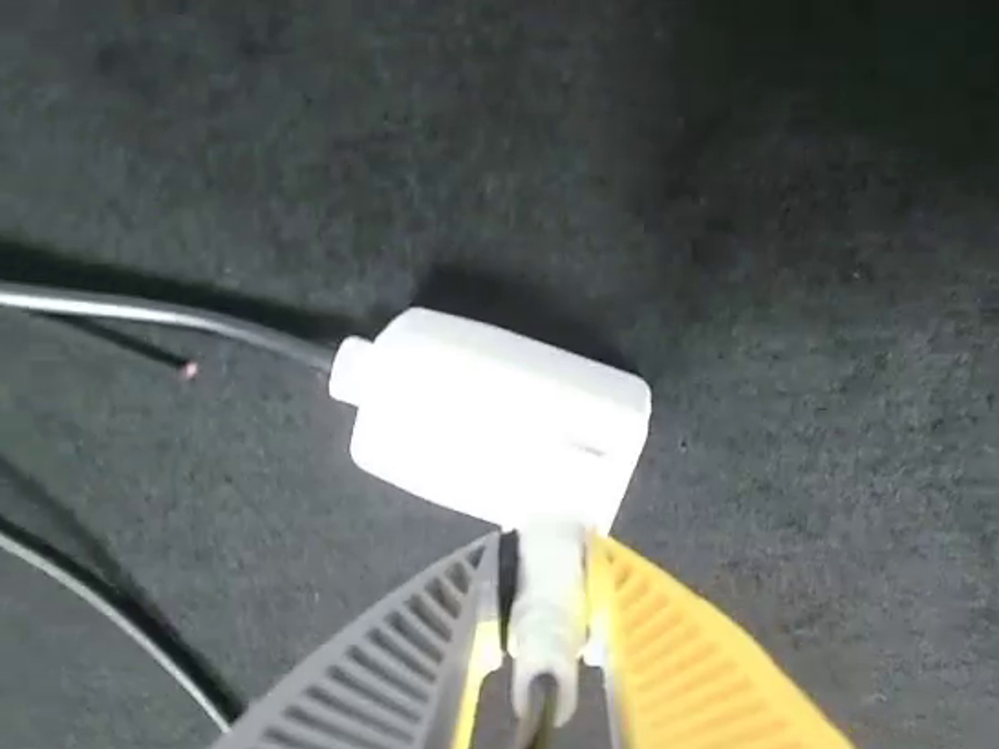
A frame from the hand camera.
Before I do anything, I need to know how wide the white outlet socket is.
35 mm.
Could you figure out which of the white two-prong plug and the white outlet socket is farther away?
The white outlet socket.
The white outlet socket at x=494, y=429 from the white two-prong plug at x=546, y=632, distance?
44 mm.
